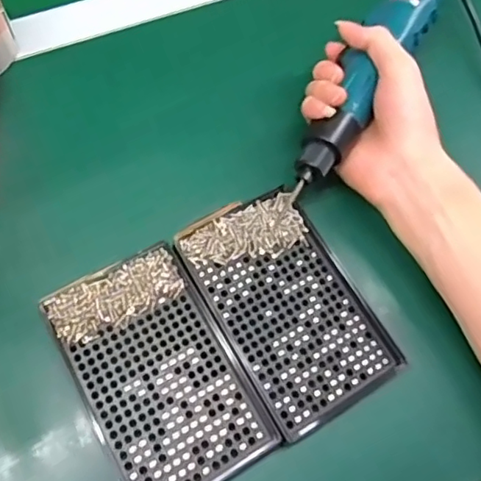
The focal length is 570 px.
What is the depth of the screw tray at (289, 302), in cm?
35.9
